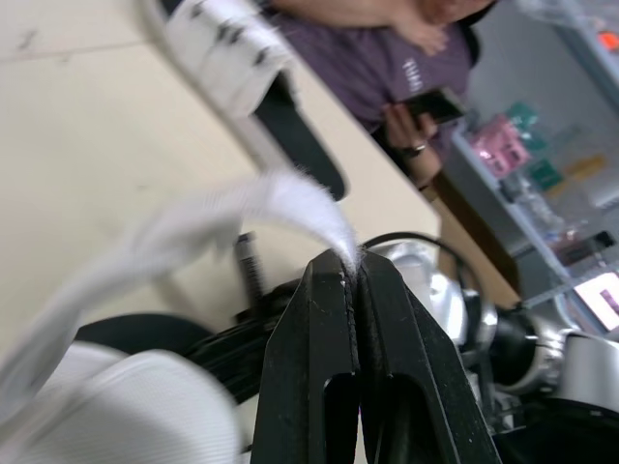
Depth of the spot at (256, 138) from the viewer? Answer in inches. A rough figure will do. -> That's 14 in.
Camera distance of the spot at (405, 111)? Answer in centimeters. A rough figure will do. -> The camera is 76 cm from the spot at (405, 111).
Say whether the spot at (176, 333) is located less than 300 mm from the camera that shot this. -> yes
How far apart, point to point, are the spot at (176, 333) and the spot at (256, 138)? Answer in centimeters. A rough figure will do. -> Roughly 21 cm.
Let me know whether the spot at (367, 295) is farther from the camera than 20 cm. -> no
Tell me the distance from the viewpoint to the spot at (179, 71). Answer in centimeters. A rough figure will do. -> 35 cm from the camera.
